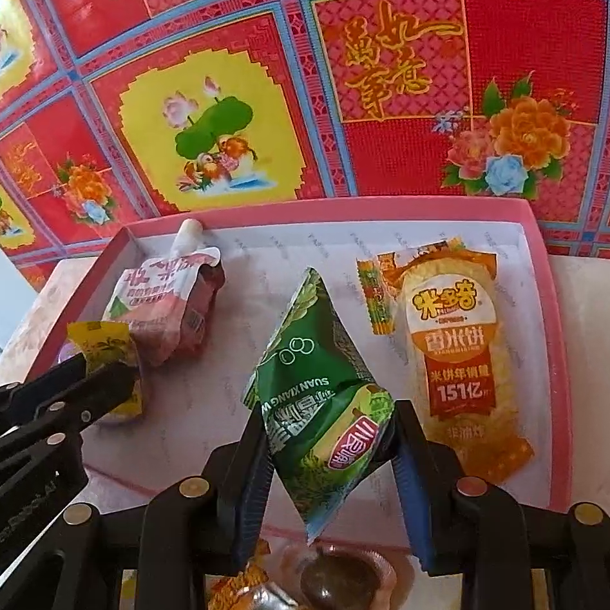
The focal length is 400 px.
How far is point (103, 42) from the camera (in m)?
0.154
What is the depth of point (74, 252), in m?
0.320
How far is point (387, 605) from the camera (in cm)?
11.1
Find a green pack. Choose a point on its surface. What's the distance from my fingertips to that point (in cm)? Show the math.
Where the fingertips would meet: pixel (339, 418), depth ≈ 12.9 cm
Green pack: pixel (326, 411), depth ≈ 10.2 cm
Ahead = object depth - fingertip depth = 10.2 - 12.9 = -2.7 cm
Right of the fingertips ≈ -0.4 cm
Down from the fingertips ≈ -1.0 cm
Distance = sqrt(ahead^2 + right^2 + down^2) = sqrt((-2.7)^2 + (-0.4)^2 + (-1.0)^2) = 2.9 cm
